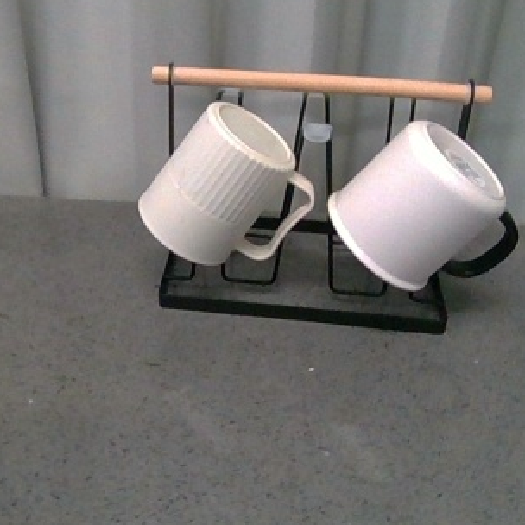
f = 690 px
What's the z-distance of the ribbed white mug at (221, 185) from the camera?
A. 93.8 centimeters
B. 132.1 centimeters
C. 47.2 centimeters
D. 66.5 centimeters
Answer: C. 47.2 centimeters
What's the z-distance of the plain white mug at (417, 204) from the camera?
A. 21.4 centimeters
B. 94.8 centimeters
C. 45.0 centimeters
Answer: C. 45.0 centimeters
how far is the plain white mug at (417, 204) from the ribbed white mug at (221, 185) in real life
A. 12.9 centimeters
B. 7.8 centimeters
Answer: A. 12.9 centimeters
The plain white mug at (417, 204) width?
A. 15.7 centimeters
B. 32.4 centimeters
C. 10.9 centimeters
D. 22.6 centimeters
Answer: C. 10.9 centimeters
